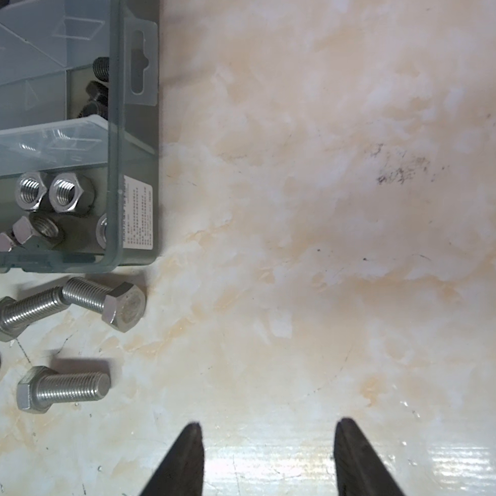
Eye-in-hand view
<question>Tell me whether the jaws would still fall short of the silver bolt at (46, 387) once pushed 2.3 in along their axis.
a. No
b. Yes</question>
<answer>b</answer>
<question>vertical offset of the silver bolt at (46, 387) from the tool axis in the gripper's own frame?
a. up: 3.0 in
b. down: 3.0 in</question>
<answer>b</answer>
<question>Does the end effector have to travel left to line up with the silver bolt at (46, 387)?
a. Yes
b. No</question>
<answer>a</answer>
